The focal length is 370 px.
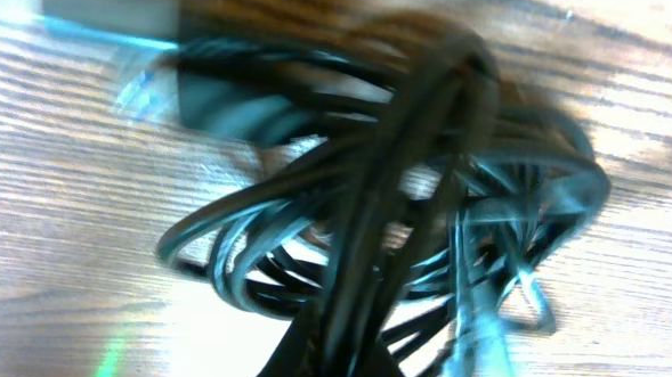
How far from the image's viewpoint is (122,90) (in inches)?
3.73

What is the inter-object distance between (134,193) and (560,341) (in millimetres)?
206

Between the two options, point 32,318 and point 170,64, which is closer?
point 170,64

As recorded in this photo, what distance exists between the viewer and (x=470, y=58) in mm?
85

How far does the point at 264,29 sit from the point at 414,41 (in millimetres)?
34

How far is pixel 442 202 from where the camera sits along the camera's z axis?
0.106 metres

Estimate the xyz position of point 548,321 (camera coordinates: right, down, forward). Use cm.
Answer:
(9.9, 6.3, 17.2)

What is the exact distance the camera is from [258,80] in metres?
0.091

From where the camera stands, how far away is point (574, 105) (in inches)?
3.67

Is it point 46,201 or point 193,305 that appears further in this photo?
point 193,305

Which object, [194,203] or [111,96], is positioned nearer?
[111,96]

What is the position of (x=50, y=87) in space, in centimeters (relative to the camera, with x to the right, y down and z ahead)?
(-7.3, -2.6, 9.5)

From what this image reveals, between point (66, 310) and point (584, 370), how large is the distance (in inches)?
11.04

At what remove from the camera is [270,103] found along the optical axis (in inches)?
3.75

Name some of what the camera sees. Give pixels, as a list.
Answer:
- cables (429, 199)

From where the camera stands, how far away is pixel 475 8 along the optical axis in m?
0.078

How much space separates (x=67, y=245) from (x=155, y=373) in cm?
13.3

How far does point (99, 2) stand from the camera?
0.080 meters
